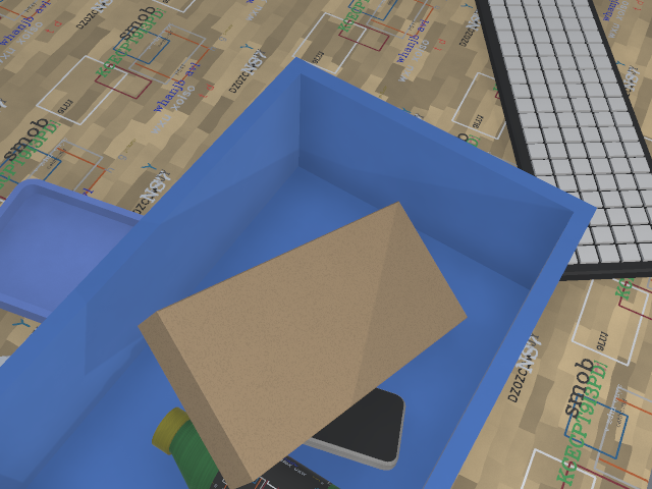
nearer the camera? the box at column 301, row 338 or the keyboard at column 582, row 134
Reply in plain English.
Going with the box.
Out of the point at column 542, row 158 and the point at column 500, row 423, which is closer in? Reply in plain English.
I'd say the point at column 500, row 423.
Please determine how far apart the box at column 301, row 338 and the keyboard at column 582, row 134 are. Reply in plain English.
Roughly 15.3 inches in a straight line.
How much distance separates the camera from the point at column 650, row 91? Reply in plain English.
Around 30.5 inches.
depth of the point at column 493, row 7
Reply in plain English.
31.7 inches or so.
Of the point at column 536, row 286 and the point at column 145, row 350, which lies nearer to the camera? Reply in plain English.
The point at column 536, row 286 is closest.
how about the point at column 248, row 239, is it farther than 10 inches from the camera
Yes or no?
Yes.
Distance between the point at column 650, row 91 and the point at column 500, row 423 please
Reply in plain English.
About 16.1 inches, straight-line.
